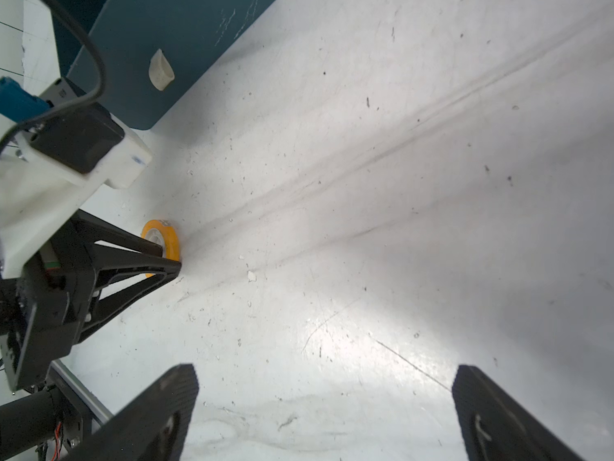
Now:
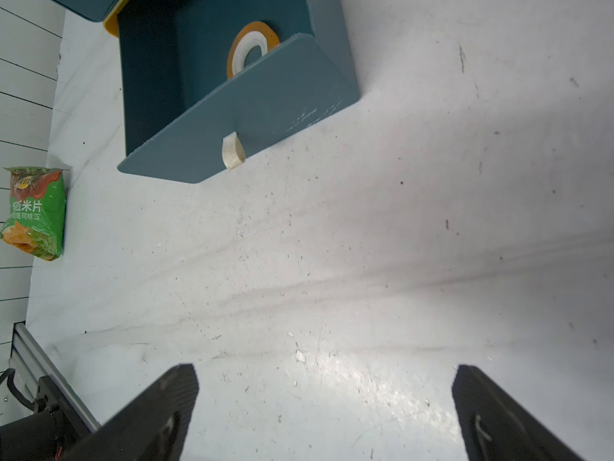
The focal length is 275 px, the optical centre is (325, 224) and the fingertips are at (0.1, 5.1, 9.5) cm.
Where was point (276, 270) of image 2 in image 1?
[224, 197]
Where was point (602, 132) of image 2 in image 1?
out of view
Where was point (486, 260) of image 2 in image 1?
[405, 126]
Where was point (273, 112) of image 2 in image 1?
[190, 22]
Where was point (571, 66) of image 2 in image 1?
out of view
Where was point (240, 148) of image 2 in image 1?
[167, 66]
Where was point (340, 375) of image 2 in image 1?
[287, 283]
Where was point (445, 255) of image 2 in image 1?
[368, 133]
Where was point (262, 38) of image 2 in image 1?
out of view
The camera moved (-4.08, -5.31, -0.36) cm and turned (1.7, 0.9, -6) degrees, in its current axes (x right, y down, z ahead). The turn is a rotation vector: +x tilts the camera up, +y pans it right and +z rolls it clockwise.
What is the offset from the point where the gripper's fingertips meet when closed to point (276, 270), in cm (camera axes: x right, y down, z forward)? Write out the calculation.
Match in image 1: (224, 197)
Lens distortion: small, but non-square pixels can throw off triangulation
Depth ≈ 21.0 cm
Right of the camera ≈ -3.7 cm
Down from the camera ≈ 3.3 cm
Offset = (right, down, depth) - fingertips = (-3.7, 3.3, 21.0) - (0.1, 5.1, 9.5) = (-3.8, -1.8, 11.5) cm
Between the fingers? no
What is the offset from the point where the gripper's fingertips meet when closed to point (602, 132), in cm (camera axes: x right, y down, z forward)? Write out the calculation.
Match in image 1: out of view, so can't triangulate
Depth ≈ 12.0 cm
Right of the camera ≈ 12.2 cm
Down from the camera ≈ -3.8 cm
Offset = (right, down, depth) - fingertips = (12.2, -3.8, 12.0) - (0.1, 5.1, 9.5) = (12.1, -8.9, 2.5) cm
Between the fingers? no
